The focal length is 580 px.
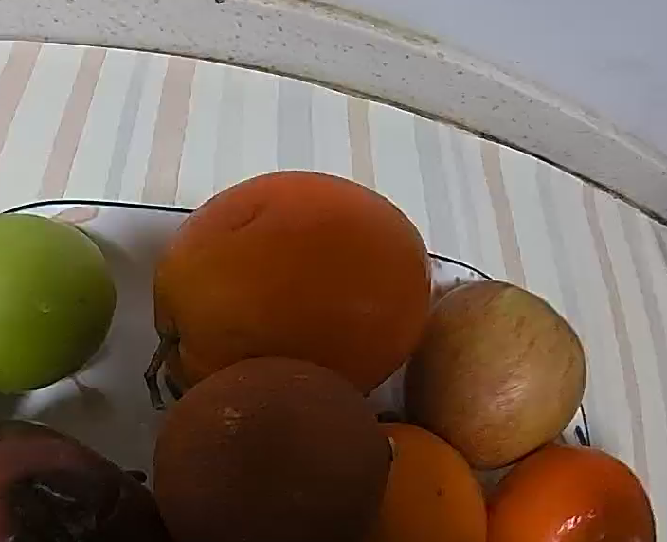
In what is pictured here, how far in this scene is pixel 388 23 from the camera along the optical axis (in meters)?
0.30

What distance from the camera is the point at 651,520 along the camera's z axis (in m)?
0.16

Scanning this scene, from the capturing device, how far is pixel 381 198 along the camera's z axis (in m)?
0.18

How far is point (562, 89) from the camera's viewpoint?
33.4 cm

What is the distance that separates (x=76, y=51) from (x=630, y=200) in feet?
1.23

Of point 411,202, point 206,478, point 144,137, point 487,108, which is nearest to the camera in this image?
point 206,478

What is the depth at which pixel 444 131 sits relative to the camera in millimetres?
338

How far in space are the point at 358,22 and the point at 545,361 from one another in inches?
7.88

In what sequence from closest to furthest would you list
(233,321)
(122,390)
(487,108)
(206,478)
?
(206,478) → (233,321) → (122,390) → (487,108)

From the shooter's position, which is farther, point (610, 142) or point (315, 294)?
point (610, 142)

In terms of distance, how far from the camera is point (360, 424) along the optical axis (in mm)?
123

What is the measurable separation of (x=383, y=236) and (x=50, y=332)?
96mm

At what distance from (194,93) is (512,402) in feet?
0.68

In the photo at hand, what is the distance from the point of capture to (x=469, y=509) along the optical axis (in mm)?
161

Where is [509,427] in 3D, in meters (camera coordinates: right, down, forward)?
(0.059, 0.048, 0.180)

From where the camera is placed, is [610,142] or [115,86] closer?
[115,86]

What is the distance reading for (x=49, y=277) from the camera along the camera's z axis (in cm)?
14.8

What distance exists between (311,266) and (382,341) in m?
0.03

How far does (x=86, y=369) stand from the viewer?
18.5cm

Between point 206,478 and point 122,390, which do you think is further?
point 122,390

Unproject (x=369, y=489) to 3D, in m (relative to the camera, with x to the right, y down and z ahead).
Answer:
(0.009, 0.047, 0.121)

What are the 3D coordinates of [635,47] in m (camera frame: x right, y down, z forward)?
(0.181, -0.144, 0.297)

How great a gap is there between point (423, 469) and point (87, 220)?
0.463 ft
